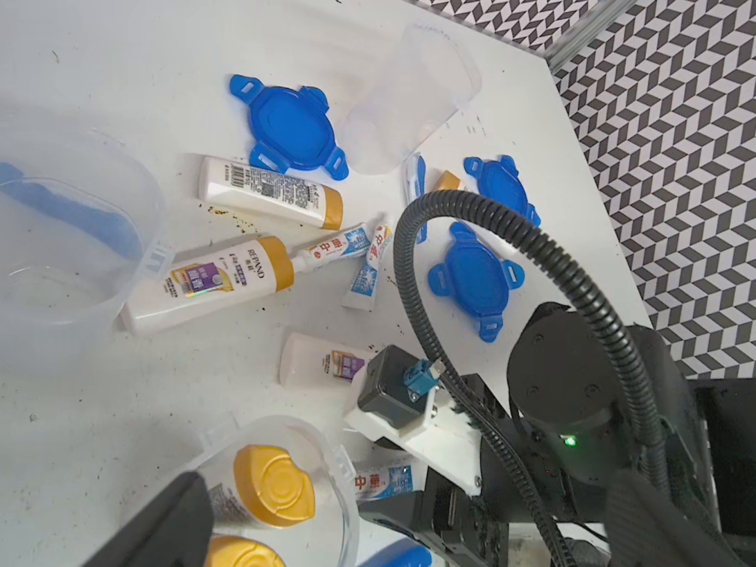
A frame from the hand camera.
From the end effector fingertips to the tube @ (241,186) it is 0.313 m.
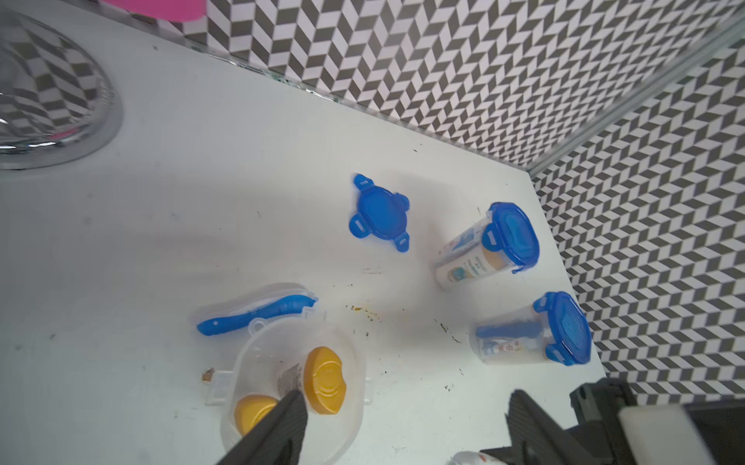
From the end effector fingertips to the blue four-tab lid @ (570,351) it is 0.298 m.
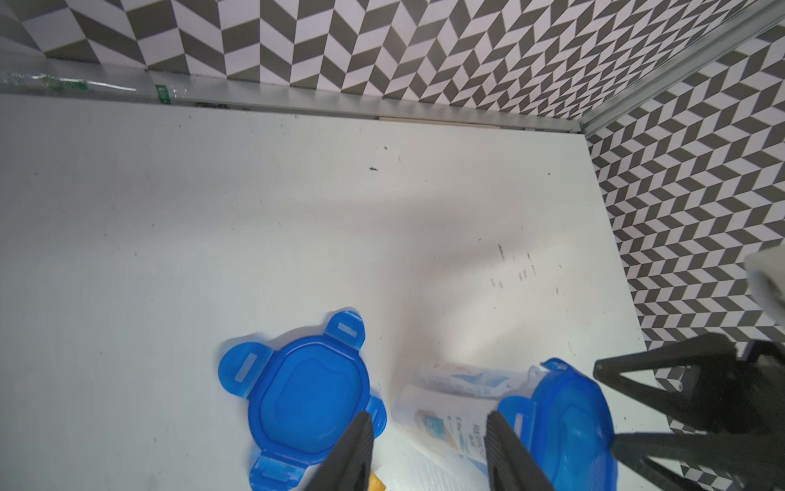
From the end effector fingertips to the blue four-tab plastic lid @ (303,386) it is 0.152 m.
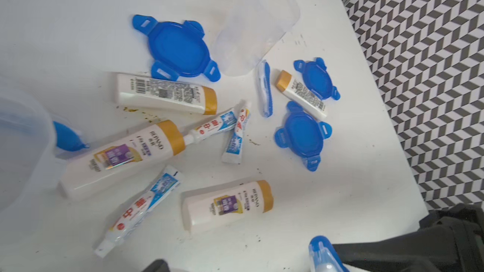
From the end effector fingertips to the tube @ (144,203) it is 0.232 m.
